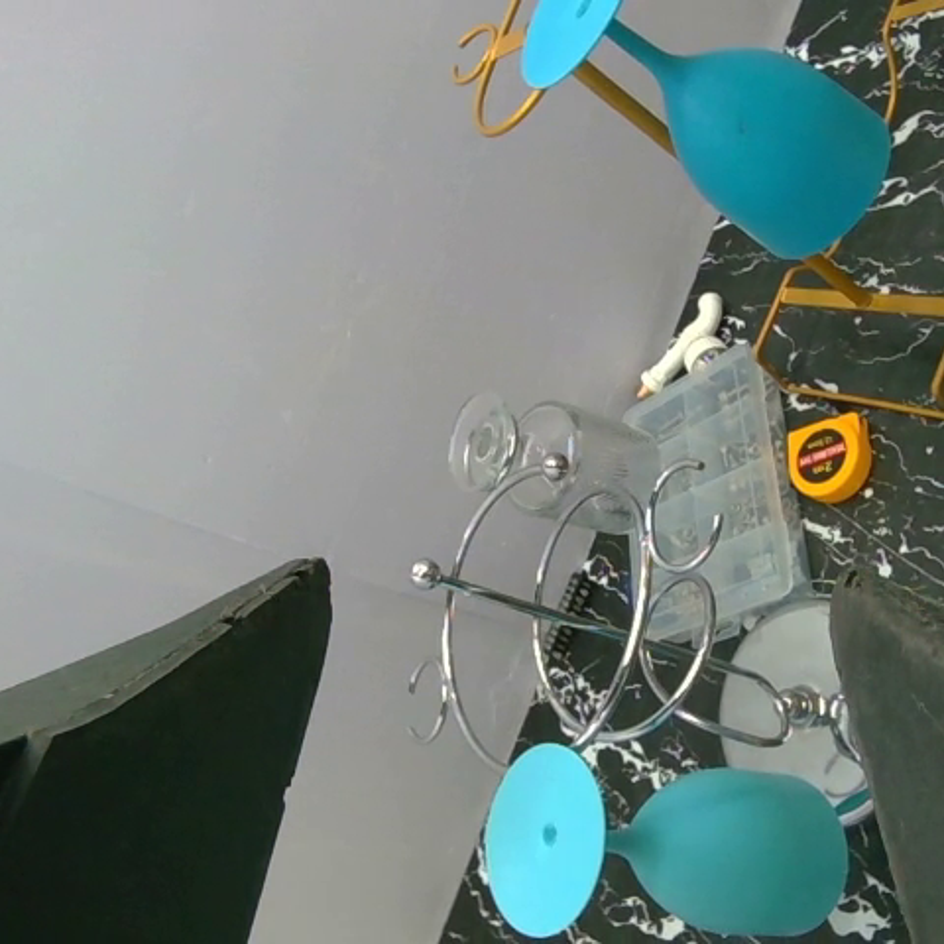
How far in front of the end effector tip, along its axis, is the chrome spiral rack at 811,708? Answer: 14.6 centimeters
Does the chrome spiral rack at 811,708 lie left or right of the jaws? Answer: Right
